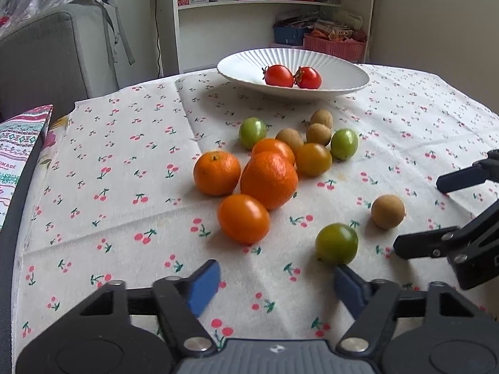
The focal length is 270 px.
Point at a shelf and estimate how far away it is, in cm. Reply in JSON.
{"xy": [271, 1], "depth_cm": 97.9}
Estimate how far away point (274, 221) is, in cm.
19.3
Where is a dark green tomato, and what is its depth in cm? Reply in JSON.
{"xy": [336, 244], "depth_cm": 15.5}
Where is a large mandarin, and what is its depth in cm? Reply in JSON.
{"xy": [269, 180], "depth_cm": 17.8}
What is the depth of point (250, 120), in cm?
25.0
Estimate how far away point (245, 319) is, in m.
0.140
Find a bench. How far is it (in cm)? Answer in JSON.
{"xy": [106, 161], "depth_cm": 23.8}
